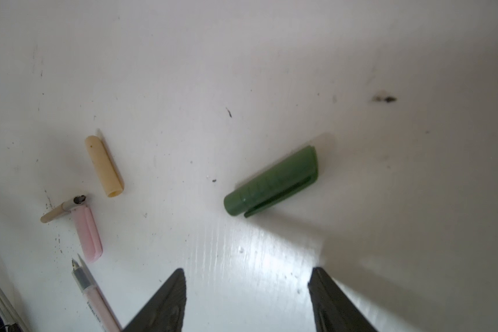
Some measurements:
If a laser pointer's dot moved from the tan cap at x=104, y=166 to the matching green cap at x=270, y=181 on a screen displaying this picture, would it travel right or left?

right

Suppose the camera were aimed squarely at the matching green cap at x=270, y=181. Which way, right or left, should it pan to center the tan cap at x=104, y=166?

left

